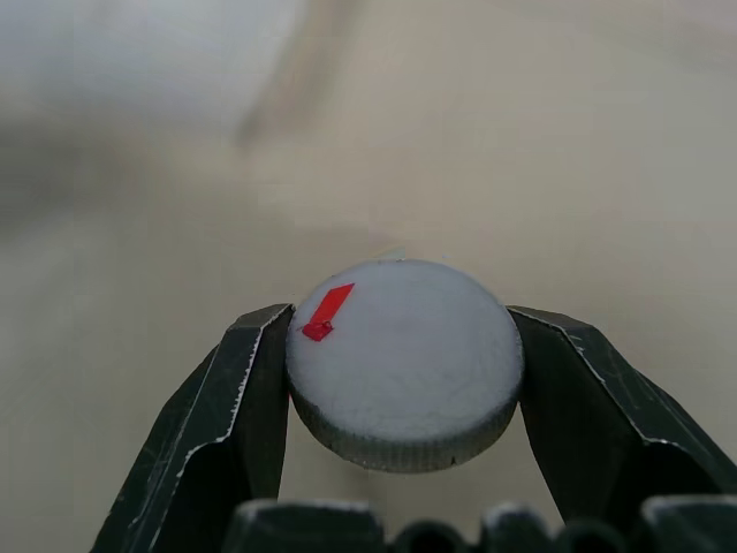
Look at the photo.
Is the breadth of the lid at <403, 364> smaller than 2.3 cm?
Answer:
No
